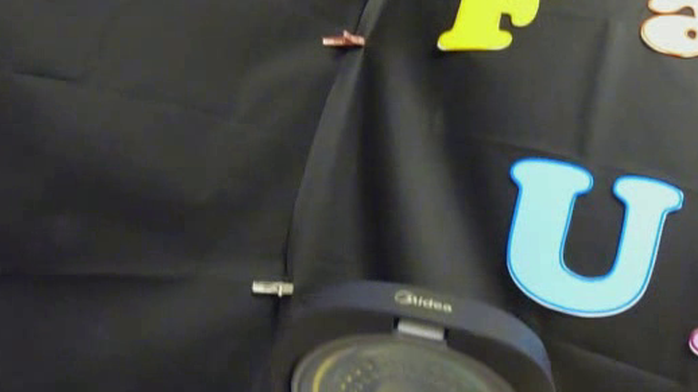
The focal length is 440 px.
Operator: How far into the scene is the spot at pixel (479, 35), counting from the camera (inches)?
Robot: 37.4 inches
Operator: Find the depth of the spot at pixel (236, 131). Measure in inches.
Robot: 37.7 inches
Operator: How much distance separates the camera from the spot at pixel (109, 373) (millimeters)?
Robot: 739 millimeters
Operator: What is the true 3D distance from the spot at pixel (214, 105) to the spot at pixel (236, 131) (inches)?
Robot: 3.4 inches
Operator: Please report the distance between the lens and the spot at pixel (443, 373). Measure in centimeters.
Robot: 26.9 centimeters
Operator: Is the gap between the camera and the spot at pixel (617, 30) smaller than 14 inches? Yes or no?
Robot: No
